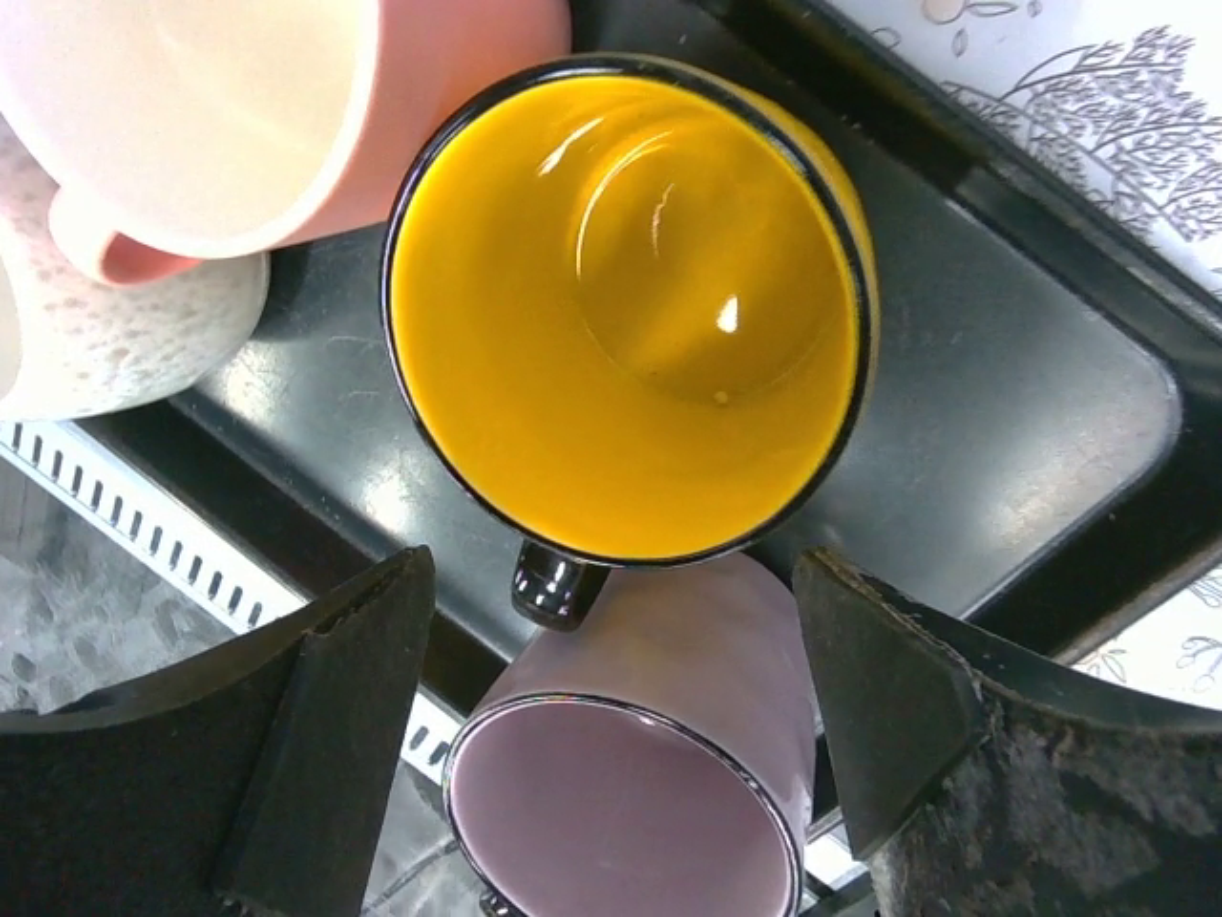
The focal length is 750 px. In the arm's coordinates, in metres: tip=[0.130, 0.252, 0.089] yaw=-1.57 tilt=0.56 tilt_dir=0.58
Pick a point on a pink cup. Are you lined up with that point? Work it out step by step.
Pink cup: at (218, 128)
Where the gripper would land: (614, 560)
Offset right in the image ≈ -0.081 m
Offset up in the image ≈ 0.080 m
Image right, in the arm's axes = (cos(yaw), sin(yaw)) = (cos(-1.57), sin(-1.57)) = (0.001, -1.000)
Image up, in the arm's axes = (-sin(yaw), cos(yaw)) = (1.000, 0.001)
Move = offset right * image right + offset up * image up = -0.081 * (0.001, -1.000) + 0.080 * (1.000, 0.001) = (0.080, 0.081) m
New position = tip + move = (0.130, 0.252) + (0.080, 0.081) = (0.210, 0.333) m
Length of the move = sqrt(0.080^2 + 0.081^2) = 0.114 m
Lined up (within 0.02 m)? 0.114 >= 0.02, so no
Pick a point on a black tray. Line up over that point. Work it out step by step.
Black tray: at (1028, 472)
Where the gripper would land: (614, 560)
Offset right in the image ≈ 0.086 m
Offset up in the image ≈ -0.003 m
Image right, in the arm's axes = (cos(yaw), sin(yaw)) = (cos(-1.57), sin(-1.57)) = (0.001, -1.000)
Image up, in the arm's axes = (-sin(yaw), cos(yaw)) = (1.000, 0.001)
Move = offset right * image right + offset up * image up = 0.086 * (0.001, -1.000) + (-0.003) * (1.000, 0.001) = (-0.003, -0.086) m
New position = tip + move = (0.130, 0.252) + (-0.003, -0.086) = (0.127, 0.166) m
Length of the move = sqrt((-0.003)^2 + (-0.086)^2) = 0.086 m
Already lined up (within 0.02 m)? 0.086 >= 0.02, so no
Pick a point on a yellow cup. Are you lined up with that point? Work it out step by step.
Yellow cup: at (631, 300)
Where the gripper would land: (614, 560)
Offset right in the image ≈ -0.021 m (measured in the arm's xy plane; from this camera angle, the point appears right of the landing spot)
Offset up in the image ≈ 0.037 m
Image right, in the arm's axes = (cos(yaw), sin(yaw)) = (cos(-1.57), sin(-1.57)) = (0.001, -1.000)
Image up, in the arm's axes = (-sin(yaw), cos(yaw)) = (1.000, 0.001)
Move = offset right * image right + offset up * image up = -0.021 * (0.001, -1.000) + 0.037 * (1.000, 0.001) = (0.037, 0.021) m
New position = tip + move = (0.130, 0.252) + (0.037, 0.021) = (0.167, 0.273) m
Length of the move = sqrt(0.037^2 + 0.021^2) = 0.043 m
Lined up (within 0.02 m)? 0.043 >= 0.02, so no
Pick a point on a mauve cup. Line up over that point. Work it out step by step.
Mauve cup: at (566, 772)
Where the gripper would land: (614, 560)
Offset right in the image ≈ -0.020 m
Offset up in the image ≈ -0.080 m
Image right, in the arm's axes = (cos(yaw), sin(yaw)) = (cos(-1.57), sin(-1.57)) = (0.001, -1.000)
Image up, in the arm's axes = (-sin(yaw), cos(yaw)) = (1.000, 0.001)
Move = offset right * image right + offset up * image up = -0.020 * (0.001, -1.000) + (-0.080) * (1.000, 0.001) = (-0.080, 0.020) m
New position = tip + move = (0.130, 0.252) + (-0.080, 0.020) = (0.050, 0.272) m
Length of the move = sqrt((-0.080)^2 + 0.020^2) = 0.082 m
Already lined up (within 0.02 m)? 0.082 >= 0.02, so no
